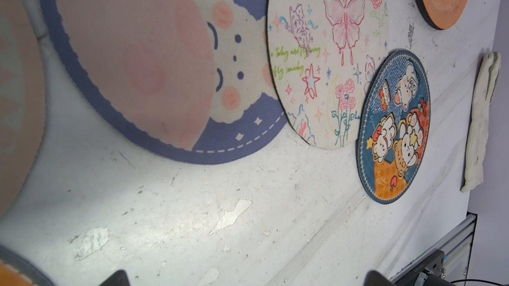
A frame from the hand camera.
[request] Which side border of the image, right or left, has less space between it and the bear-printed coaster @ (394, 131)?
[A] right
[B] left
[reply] [A]
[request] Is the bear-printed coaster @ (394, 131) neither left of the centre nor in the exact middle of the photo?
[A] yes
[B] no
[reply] [A]
